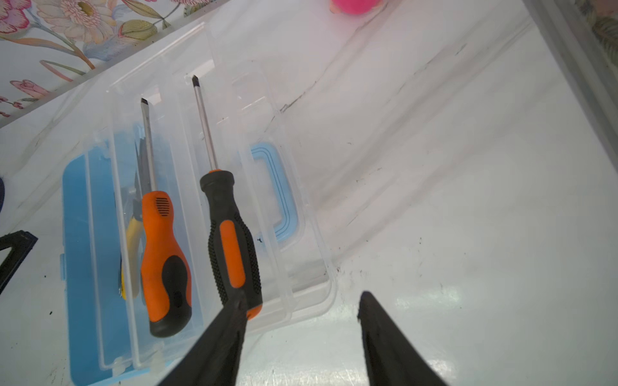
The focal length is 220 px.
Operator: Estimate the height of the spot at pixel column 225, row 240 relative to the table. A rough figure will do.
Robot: approx. 137 mm
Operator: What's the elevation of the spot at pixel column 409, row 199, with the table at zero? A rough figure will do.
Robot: approx. 0 mm
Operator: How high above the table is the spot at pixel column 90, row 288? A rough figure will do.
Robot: approx. 50 mm
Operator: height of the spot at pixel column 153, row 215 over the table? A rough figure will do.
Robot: approx. 129 mm
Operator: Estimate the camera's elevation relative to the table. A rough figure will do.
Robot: approx. 261 mm
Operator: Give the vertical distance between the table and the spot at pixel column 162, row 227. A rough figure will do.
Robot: approx. 126 mm
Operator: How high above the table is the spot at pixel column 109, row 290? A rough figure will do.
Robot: approx. 28 mm
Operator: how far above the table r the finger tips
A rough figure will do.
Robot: approx. 164 mm
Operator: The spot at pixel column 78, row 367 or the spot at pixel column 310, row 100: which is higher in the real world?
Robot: the spot at pixel column 78, row 367
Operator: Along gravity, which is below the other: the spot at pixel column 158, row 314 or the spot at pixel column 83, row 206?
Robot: the spot at pixel column 83, row 206
